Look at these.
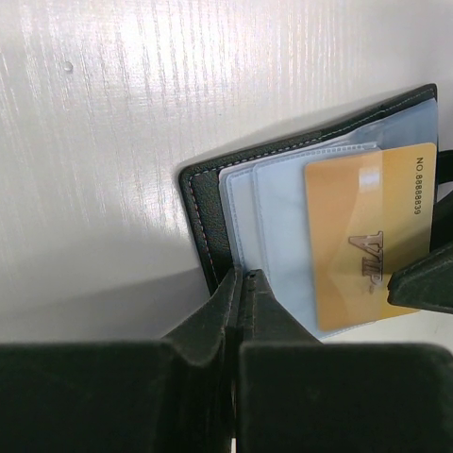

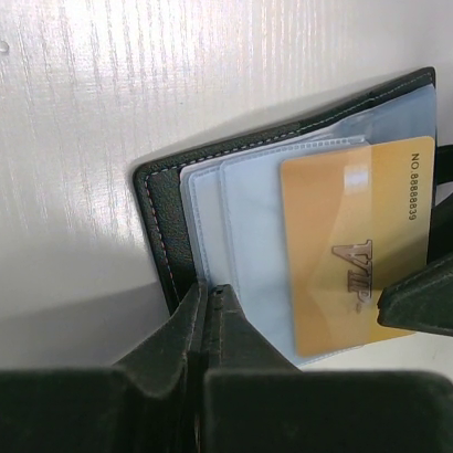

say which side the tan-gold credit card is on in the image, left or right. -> Right.
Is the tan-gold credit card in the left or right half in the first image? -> Right.
